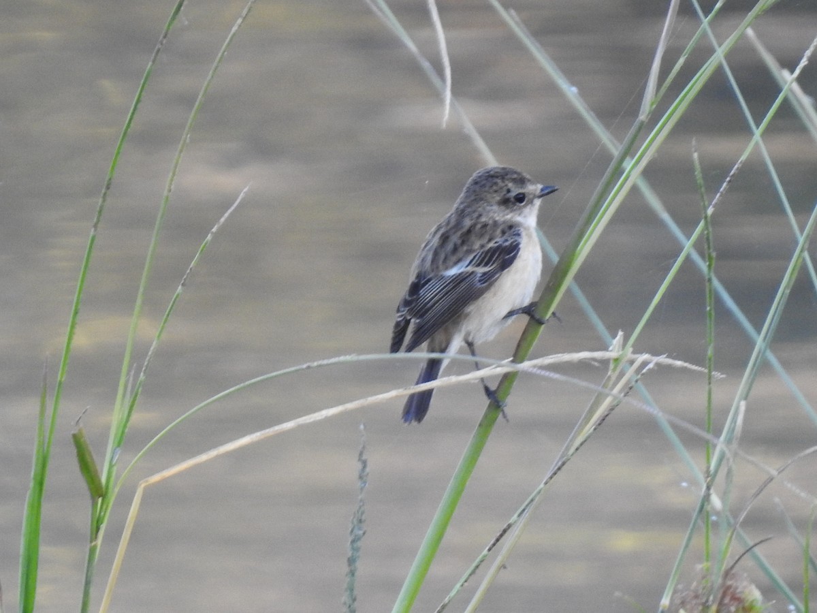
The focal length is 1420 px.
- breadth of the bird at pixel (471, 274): 60 mm.
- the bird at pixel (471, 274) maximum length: 115 mm.
